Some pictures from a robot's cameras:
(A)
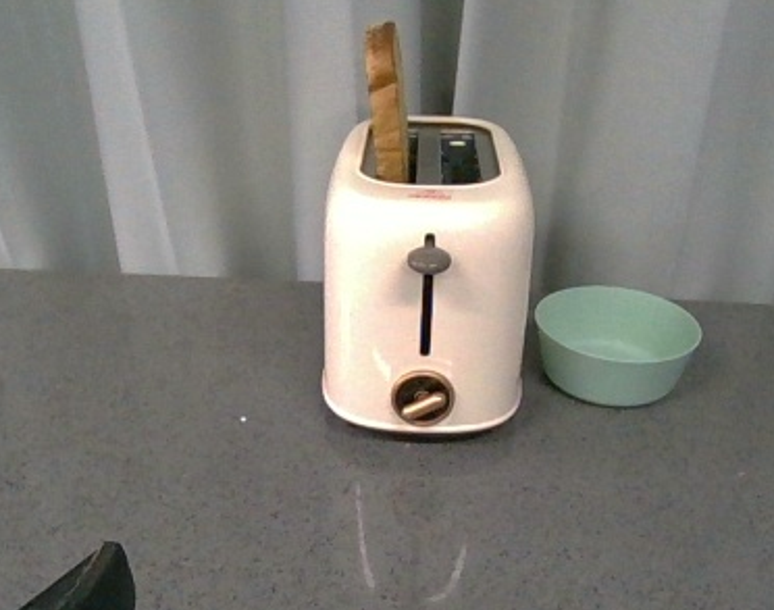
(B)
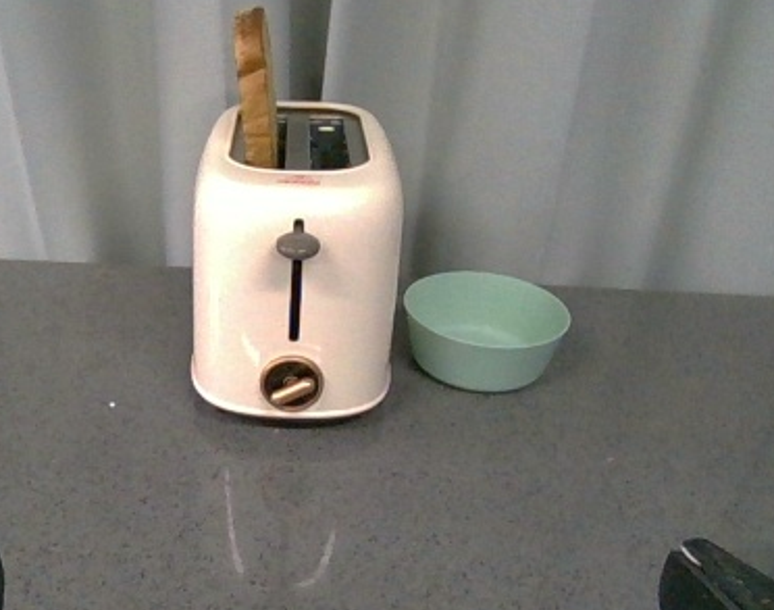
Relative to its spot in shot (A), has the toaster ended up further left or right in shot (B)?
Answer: left
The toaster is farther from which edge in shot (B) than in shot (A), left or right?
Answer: right
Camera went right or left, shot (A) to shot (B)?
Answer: right
